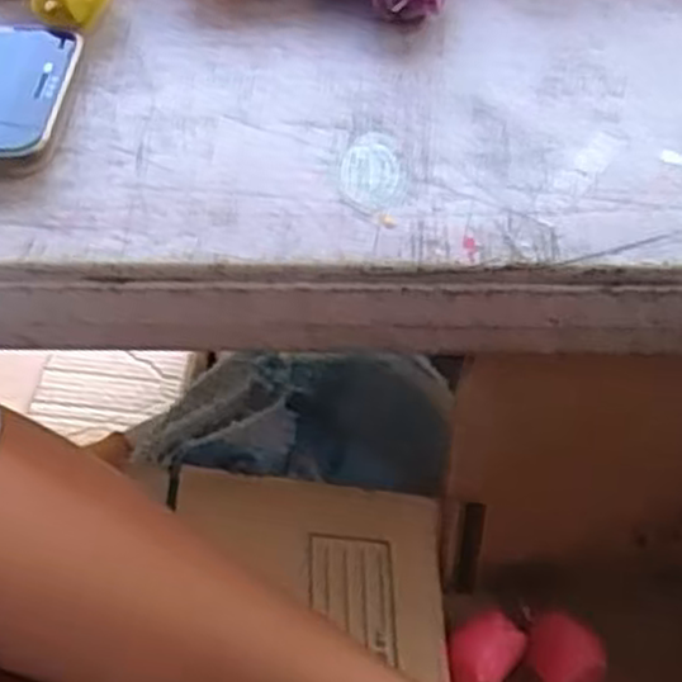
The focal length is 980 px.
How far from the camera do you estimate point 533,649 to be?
21.25 inches

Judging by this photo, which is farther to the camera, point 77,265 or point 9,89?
point 9,89

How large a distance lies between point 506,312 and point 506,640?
0.26 metres

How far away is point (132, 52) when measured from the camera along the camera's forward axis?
40.7cm

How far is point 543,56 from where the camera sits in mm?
396

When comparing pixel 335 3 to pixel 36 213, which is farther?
pixel 335 3

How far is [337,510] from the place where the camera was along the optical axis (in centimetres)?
47.2

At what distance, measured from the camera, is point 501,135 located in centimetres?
37.0

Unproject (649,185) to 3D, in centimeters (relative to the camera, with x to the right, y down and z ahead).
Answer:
(11.2, -5.7, 35.0)

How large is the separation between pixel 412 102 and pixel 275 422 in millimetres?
164

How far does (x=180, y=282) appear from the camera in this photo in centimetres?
34.5

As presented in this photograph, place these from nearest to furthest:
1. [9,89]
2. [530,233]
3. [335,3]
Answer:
[530,233] < [9,89] < [335,3]

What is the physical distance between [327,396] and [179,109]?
0.564 feet

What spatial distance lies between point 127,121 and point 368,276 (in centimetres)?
12.1

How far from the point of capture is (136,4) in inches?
16.86

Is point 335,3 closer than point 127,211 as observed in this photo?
No

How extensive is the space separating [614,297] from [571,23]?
14.2 cm

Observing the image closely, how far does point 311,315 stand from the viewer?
0.35 m

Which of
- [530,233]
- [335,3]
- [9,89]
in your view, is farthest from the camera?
[335,3]

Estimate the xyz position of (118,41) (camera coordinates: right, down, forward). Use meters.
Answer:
(-0.094, -0.127, 0.412)

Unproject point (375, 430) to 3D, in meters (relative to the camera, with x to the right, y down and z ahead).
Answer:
(0.018, 0.044, 0.498)

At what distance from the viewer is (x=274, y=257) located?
0.34 meters

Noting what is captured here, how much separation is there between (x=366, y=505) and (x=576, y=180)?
0.653 ft
